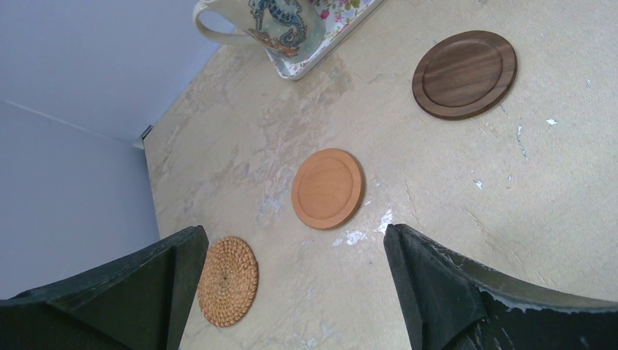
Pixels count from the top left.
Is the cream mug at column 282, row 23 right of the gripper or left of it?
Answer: left
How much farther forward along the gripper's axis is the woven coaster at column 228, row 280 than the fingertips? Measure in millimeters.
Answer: 86
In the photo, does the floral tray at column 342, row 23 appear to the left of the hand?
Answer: nope
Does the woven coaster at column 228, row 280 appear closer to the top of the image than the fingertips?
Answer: nope
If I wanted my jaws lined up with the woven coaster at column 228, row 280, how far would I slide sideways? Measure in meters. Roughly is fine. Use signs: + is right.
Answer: -0.10
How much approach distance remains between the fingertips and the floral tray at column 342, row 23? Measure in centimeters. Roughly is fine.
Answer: 33
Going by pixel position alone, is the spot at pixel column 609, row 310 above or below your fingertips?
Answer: below
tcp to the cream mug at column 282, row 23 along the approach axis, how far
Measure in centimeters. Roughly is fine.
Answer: 29
